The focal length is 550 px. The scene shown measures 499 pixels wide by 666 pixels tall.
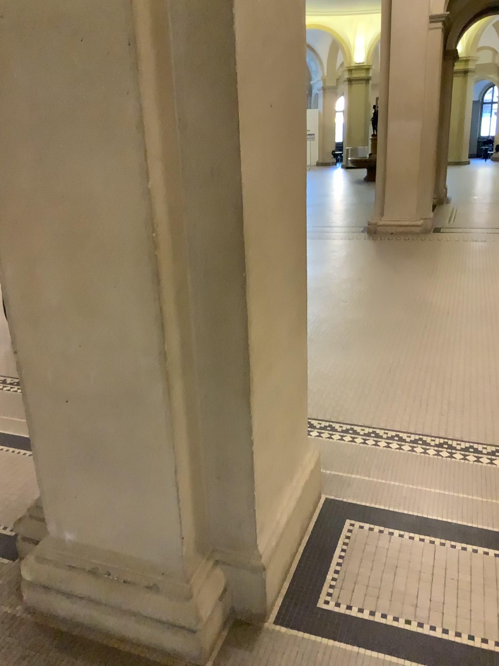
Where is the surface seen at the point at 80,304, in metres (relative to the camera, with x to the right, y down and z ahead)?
(-0.48, -0.06, 1.58)

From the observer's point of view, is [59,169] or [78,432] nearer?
[59,169]

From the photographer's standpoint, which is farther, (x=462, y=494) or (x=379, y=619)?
(x=462, y=494)

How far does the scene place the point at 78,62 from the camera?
4.42ft

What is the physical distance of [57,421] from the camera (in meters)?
1.76

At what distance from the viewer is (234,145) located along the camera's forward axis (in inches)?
59.4

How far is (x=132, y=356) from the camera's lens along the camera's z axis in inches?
61.6

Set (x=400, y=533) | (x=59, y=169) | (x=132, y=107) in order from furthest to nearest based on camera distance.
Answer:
(x=400, y=533) > (x=59, y=169) > (x=132, y=107)

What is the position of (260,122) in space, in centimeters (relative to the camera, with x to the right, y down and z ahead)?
(3, -59, 160)

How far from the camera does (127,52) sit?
130cm

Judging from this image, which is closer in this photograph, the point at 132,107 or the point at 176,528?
the point at 132,107

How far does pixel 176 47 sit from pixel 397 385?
2696 millimetres

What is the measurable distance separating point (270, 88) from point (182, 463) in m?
1.15

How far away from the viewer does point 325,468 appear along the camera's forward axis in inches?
108

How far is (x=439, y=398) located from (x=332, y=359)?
0.86 m

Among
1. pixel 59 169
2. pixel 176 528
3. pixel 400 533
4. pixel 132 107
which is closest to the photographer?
pixel 132 107

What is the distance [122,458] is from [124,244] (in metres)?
0.67

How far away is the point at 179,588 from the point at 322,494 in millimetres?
975

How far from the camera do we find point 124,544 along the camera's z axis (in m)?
1.82

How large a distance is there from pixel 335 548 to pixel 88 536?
37.5 inches

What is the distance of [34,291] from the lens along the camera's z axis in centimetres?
164

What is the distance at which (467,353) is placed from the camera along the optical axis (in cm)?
409

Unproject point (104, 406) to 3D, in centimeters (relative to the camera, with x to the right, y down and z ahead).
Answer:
(-44, 24, 167)
